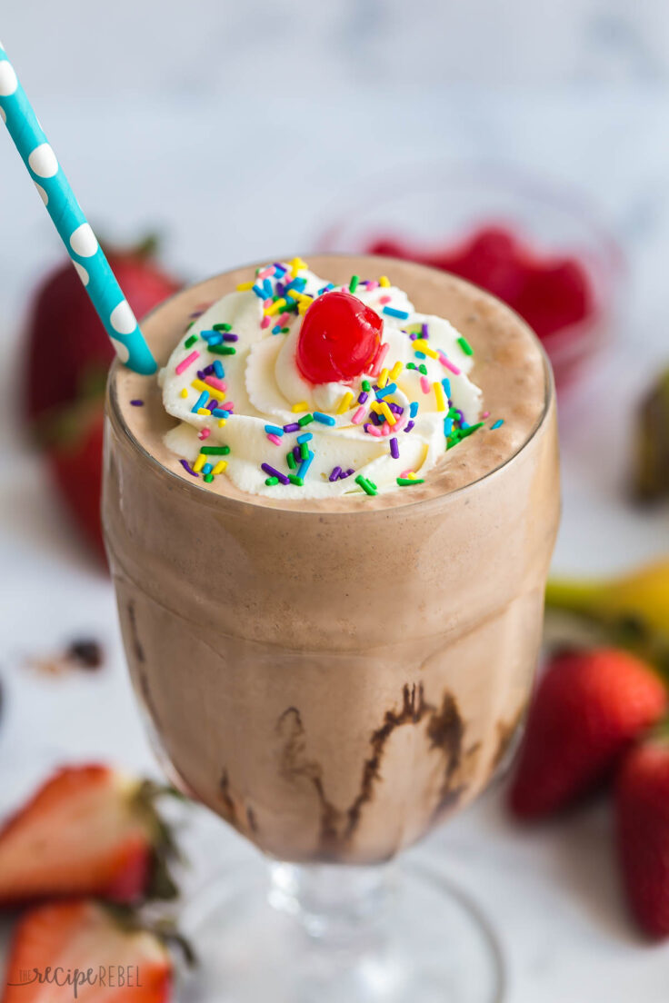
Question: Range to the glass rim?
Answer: Roughly 34.0 cm.

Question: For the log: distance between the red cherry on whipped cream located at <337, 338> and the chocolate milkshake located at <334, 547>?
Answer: Roughly 4.1 cm.

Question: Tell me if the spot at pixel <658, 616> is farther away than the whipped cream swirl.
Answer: Yes.

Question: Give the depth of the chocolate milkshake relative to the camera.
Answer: Roughly 33.9 cm.

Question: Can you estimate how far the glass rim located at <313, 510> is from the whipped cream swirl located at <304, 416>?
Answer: Roughly 2.3 cm.

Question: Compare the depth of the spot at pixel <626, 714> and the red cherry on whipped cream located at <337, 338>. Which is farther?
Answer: The spot at pixel <626, 714>.

